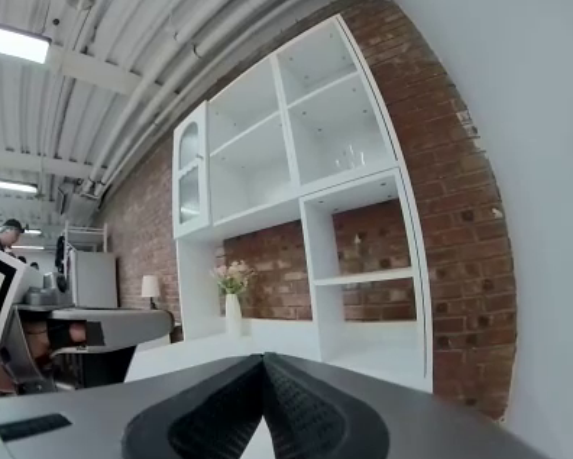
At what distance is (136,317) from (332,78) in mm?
1143

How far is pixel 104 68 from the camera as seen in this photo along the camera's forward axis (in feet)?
4.367

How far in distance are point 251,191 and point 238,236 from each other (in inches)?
11.32

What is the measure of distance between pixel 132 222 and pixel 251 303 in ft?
6.791

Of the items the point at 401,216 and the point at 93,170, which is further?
the point at 93,170

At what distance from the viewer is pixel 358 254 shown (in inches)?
33.63

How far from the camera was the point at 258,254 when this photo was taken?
113.2 cm

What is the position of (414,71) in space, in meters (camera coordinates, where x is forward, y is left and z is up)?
(0.786, -0.564, 0.682)

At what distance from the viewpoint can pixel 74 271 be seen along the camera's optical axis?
191.8 centimetres

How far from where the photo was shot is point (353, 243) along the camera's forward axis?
2.846ft

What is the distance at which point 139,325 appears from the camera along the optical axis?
14.4cm

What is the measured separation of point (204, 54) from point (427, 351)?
1.924m

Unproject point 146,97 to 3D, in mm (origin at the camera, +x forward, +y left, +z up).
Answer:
(1672, 1281, 1280)

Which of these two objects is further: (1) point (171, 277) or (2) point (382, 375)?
(1) point (171, 277)

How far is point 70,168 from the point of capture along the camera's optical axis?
2408 mm

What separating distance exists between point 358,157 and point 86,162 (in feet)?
12.828

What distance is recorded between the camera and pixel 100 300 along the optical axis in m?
2.101

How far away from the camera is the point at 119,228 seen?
99.86 inches

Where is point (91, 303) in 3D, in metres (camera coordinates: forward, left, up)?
(2.003, 2.391, -0.891)

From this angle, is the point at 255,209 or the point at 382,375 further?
the point at 255,209

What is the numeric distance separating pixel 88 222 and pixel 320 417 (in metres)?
5.752

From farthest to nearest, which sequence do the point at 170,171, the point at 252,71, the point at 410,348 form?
1. the point at 170,171
2. the point at 252,71
3. the point at 410,348

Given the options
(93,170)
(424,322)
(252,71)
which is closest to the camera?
(424,322)
